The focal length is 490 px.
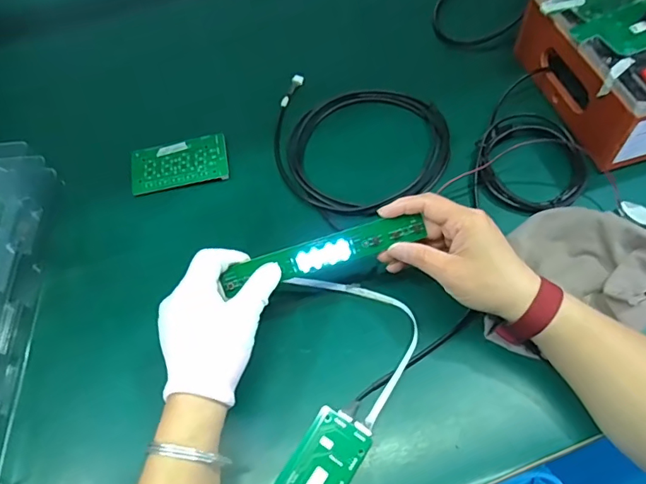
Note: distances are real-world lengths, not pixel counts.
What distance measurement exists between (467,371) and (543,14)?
36.8 centimetres

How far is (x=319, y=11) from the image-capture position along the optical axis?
74.7 cm

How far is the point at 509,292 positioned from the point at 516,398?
3.85 inches

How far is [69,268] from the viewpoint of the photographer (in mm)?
493

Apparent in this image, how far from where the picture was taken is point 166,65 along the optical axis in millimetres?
780

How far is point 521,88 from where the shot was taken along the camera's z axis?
1.926ft

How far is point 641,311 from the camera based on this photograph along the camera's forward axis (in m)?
0.432

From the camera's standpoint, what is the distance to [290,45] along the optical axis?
765 mm

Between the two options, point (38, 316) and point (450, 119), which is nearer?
point (38, 316)

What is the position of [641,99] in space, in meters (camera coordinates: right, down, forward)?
(0.287, -0.129, 0.442)

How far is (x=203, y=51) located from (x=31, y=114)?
270 millimetres

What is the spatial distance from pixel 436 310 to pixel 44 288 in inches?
14.76

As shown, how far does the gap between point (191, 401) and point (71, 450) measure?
15.4 centimetres

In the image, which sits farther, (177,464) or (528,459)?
(528,459)

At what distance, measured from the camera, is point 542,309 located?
0.381 metres

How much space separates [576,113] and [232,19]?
1.744 feet

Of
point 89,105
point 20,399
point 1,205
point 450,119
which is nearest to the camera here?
point 20,399

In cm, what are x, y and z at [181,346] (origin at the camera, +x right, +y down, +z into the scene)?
(-10.9, 8.1, 37.8)

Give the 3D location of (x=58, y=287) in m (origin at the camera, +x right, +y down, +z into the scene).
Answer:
(-0.259, 0.045, 0.482)

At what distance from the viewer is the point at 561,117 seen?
1.781 feet

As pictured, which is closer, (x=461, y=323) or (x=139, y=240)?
(x=461, y=323)

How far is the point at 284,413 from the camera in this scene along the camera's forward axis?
433 millimetres

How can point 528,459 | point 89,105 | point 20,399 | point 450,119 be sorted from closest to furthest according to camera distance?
point 528,459 → point 20,399 → point 450,119 → point 89,105
